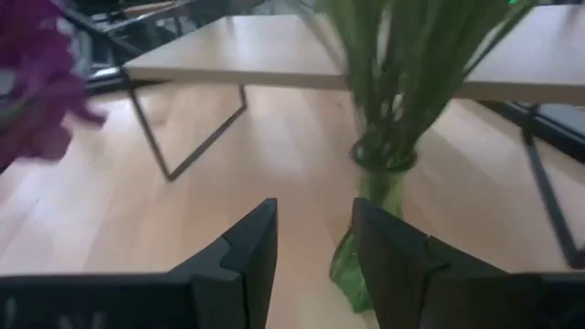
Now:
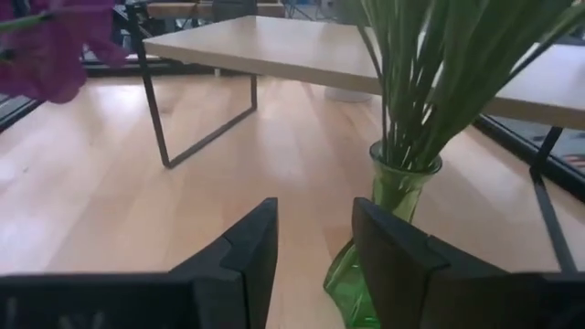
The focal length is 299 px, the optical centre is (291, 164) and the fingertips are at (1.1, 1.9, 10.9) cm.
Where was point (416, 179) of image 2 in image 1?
[396, 174]
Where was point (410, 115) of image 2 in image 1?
[382, 116]
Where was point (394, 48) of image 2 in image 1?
[356, 54]
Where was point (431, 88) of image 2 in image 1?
[397, 89]
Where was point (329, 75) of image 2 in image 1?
[314, 78]
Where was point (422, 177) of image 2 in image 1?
[401, 172]
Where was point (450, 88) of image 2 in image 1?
[413, 90]
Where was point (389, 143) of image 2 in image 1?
[368, 144]
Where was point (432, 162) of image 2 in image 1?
[410, 155]
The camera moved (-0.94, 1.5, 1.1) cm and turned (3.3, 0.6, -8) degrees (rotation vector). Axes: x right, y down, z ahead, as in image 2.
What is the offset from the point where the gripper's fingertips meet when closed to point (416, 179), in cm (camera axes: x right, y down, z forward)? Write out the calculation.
Same point in image 1: (396, 174)
Lens distortion: small
With the camera's turn undone = (396, 174) rotated by (-3.3, -0.6, 8) degrees = (389, 206)
Disparity in x = 389 - 416 = -27 px
Pixels from centre = 389 - 291 = 98 px
Depth = (focal length * move right - pixels from centre * move ahead) / disparity = (299 * (-0.94) - 98 * 1.1) / (-27) = (-281.06 - 107.8) / (-27) = -388.86 / (-27) = 14.4 cm
Right of the camera = (x - centre x) * depth / focal length = (416 - 291) * 14.4 / 299 = 6.0 cm
Down from the camera = (y - centre y) * depth / focal length = (179 - 164) * 14.4 / 299 = 0.7 cm
Offset = (right, down, depth) - fingertips = (6.0, 0.7, 14.4) - (1.1, 1.9, 10.9) = (4.9, -1.2, 3.5) cm
If I closed now, would that point be between the fingertips? no
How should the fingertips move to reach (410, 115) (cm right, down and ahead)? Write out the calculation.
Same point in image 1: (382, 116)
Lens distortion: small
With the camera's turn undone = (382, 116) rotated by (-3.3, -0.6, 8) degrees = (383, 146)
Disparity in y = 146 - 115 = 31 px
Pixels from centre = 146 - 164 = -18 px
Depth = (focal length * move down - pixels from centre * move ahead) / disparity = (299 * 1.5 - (-18) * 1.1) / 31 = (448.5 - (-19.8)) / 31 = 468.3 / 31 = 15.1 cm
Right of the camera = (x - centre x) * depth / focal length = (410 - 291) * 15.1 / 299 = 6.0 cm
Down from the camera = (y - centre y) * depth / focal length = (115 - 164) * 15.1 / 299 = -2.5 cm
Offset = (right, down, depth) - fingertips = (6.0, -2.5, 15.1) - (1.1, 1.9, 10.9) = (4.9, -4.4, 4.2) cm
If I closed now, would that point be between the fingertips? no
